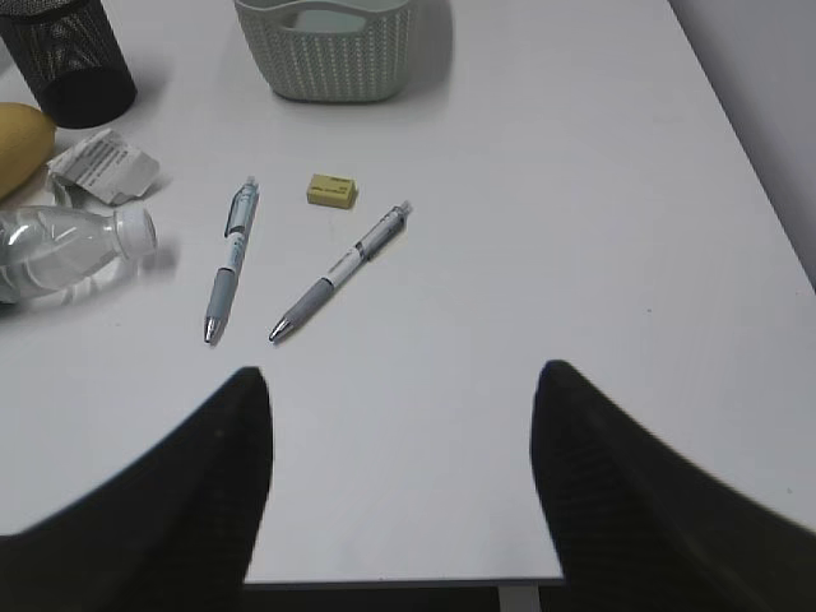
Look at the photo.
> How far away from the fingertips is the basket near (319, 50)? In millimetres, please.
roughly 427 millimetres
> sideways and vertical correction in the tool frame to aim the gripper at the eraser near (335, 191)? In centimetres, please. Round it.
4 centimetres left and 6 centimetres down
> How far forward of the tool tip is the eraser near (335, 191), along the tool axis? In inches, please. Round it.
roughly 14 inches
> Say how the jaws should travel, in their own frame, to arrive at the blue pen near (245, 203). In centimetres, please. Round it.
11 centimetres left, 6 centimetres down and 34 centimetres forward
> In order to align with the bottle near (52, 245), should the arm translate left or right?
left
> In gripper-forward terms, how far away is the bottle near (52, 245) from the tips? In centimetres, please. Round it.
roughly 27 centimetres
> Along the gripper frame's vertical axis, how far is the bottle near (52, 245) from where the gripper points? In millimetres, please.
67 millimetres down
